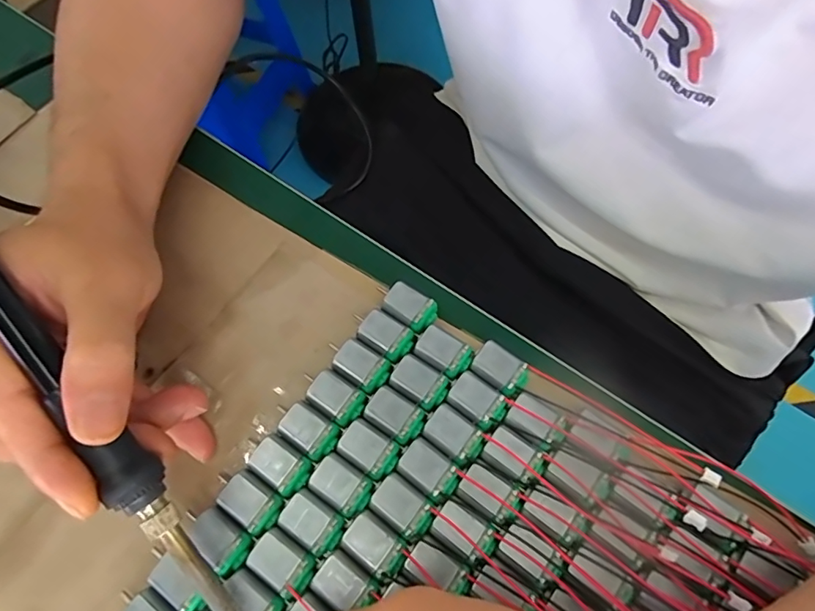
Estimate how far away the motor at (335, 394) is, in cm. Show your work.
Opposite edges: (313, 381), (359, 414)
Real size: about 2.8 cm
Apparent size = sqrt((359 - 313)^2 + (414 - 381)^2) = 57 px
Focal length: about 490 px
Distance = focal length * real size / apparent size = 490 * 2.8 / 57 = 24.1 cm
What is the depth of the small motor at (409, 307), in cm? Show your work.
Opposite edges: (388, 290), (433, 322)
Real size: about 2.8 cm
Apparent size = sqrt((433 - 388)^2 + (322 - 290)^2) = 55 px
Distance = focal length * real size / apparent size = 490 * 2.8 / 55 = 24.9 cm
